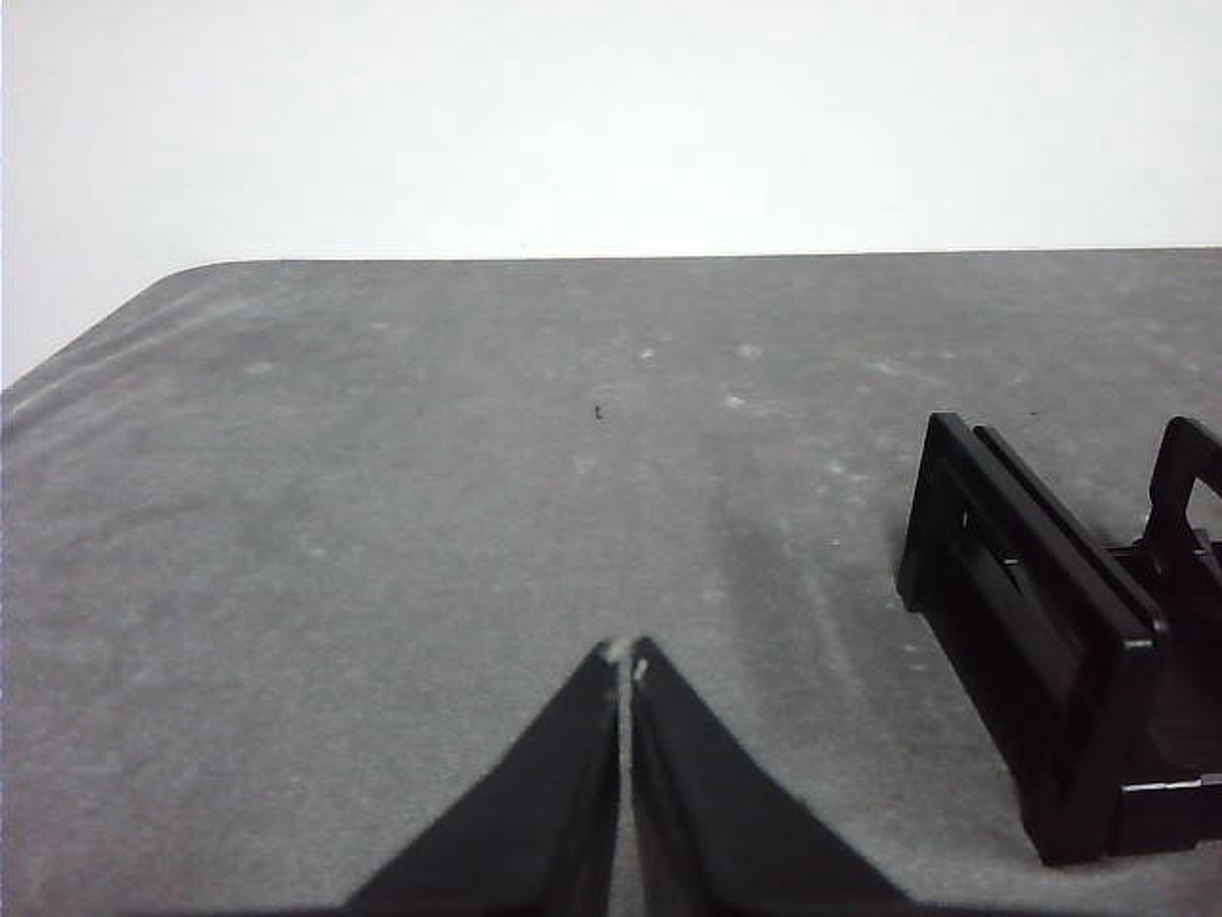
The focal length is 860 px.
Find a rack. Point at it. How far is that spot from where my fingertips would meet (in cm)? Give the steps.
Where the fingertips would meet: pixel (632, 667), depth ≈ 12.3 cm
Rack: pixel (1070, 640), depth ≈ 23.0 cm
Forward = object depth − fingertip depth = 23.0 − 12.3 = 10.7 cm
Right of the fingertips ≈ 11.6 cm
Down from the fingertips ≈ 1.8 cm
Straight-line distance = √(forward² + right² + down²) = √(10.7² + 11.6² + 1.8²) = 15.9 cm
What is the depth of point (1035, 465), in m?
0.42
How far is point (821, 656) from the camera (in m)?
0.31
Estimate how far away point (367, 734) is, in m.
0.28
